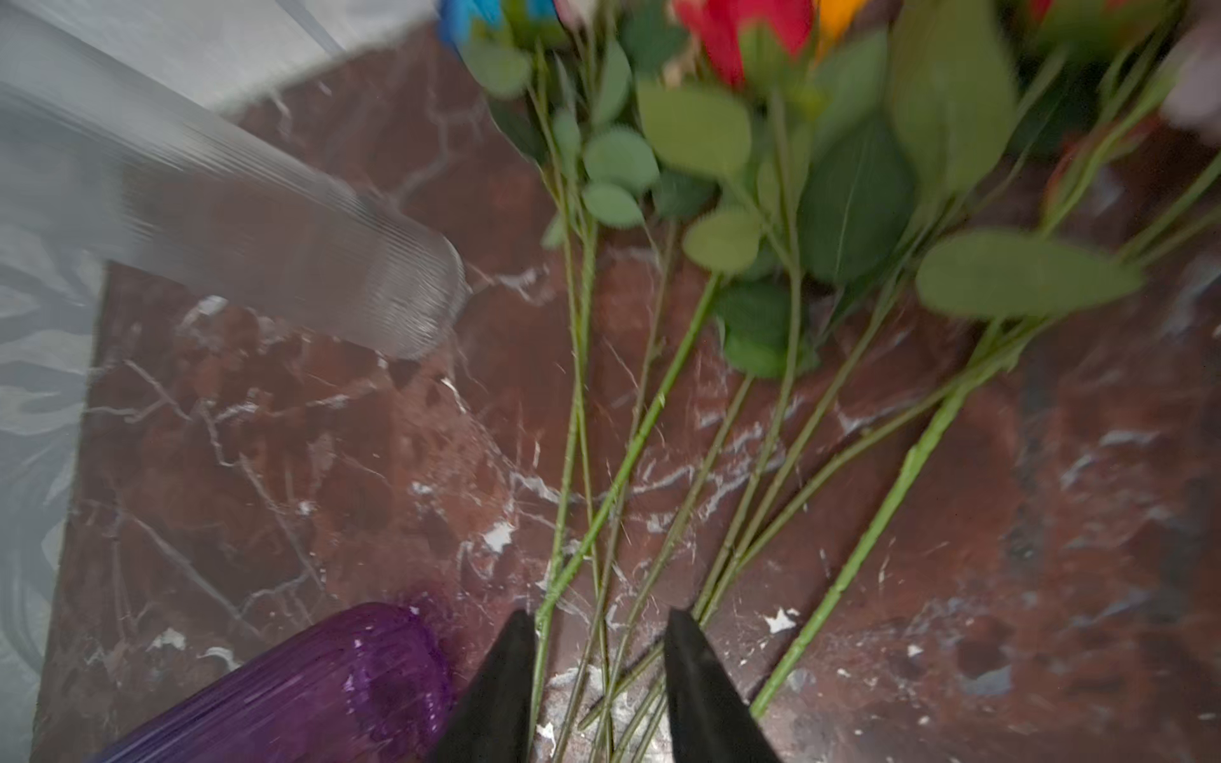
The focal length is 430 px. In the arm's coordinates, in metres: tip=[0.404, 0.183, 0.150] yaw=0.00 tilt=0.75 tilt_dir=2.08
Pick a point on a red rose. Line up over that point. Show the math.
Red rose: pixel (718, 35)
Where the gripper would land: (700, 535)
Error right in the picture: about 0.028 m
Error up in the picture: about 0.199 m
Picture right, in the arm's axes = (cos(yaw), sin(yaw)) = (cos(0.00), sin(0.00)) = (1.000, 0.000)
Picture up, in the arm's axes = (-sin(yaw), cos(yaw)) = (0.000, 1.000)
Move = error right * picture right + error up * picture up = 0.028 * (1.000, 0.000) + 0.199 * (0.000, 1.000) = (0.028, 0.199) m
Target = tip + move = (0.404, 0.183) + (0.028, 0.199) = (0.432, 0.382) m
Distance to move = sqrt(0.028^2 + 0.199^2) = 0.201 m
Lined up to begin with (within 0.02 m)? 0.201 >= 0.02, so no
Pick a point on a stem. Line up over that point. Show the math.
Stem: pixel (561, 581)
Where the gripper would land: (700, 535)
Error right in the picture: about -0.072 m
Error up in the picture: about -0.024 m
Picture right, in the arm's axes = (cos(yaw), sin(yaw)) = (cos(0.00), sin(0.00)) = (1.000, 0.000)
Picture up, in the arm's axes = (-sin(yaw), cos(yaw)) = (0.000, 1.000)
Move = error right * picture right + error up * picture up = -0.072 * (1.000, 0.000) + (-0.024) * (0.000, 1.000) = (-0.072, -0.024) m
Target = tip + move = (0.404, 0.183) + (-0.072, -0.024) = (0.332, 0.159) m
Distance to move = sqrt((-0.072)^2 + (-0.024)^2) = 0.076 m
Lined up to begin with (within 0.02 m)? 0.076 >= 0.02, so no
